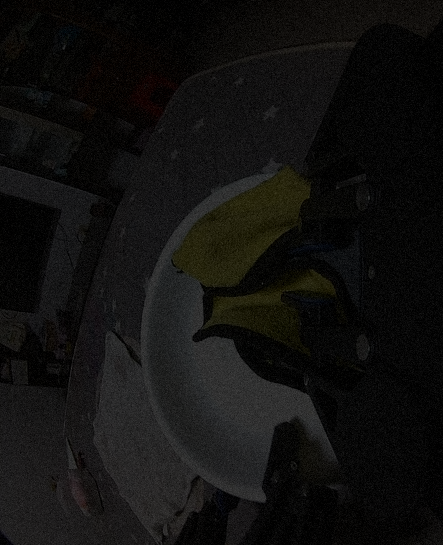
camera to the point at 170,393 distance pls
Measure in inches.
8 in, roughly.

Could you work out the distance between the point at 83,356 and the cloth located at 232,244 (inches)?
Just about 20 in.

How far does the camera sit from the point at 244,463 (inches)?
Approximately 6 in.

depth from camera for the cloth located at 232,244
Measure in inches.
Close to 5 in.

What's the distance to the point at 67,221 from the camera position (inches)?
Maybe 73 in.

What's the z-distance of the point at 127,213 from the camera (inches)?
I'd estimate 16 in.

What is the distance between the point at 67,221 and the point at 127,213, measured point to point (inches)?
Roughly 74 in in a straight line.

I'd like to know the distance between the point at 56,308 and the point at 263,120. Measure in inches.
About 100 in.

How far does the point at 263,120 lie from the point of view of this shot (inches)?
The depth is 9 in.

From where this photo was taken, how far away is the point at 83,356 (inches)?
It's roughly 19 in from the lens.

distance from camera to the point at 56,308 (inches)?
Its depth is about 81 in.

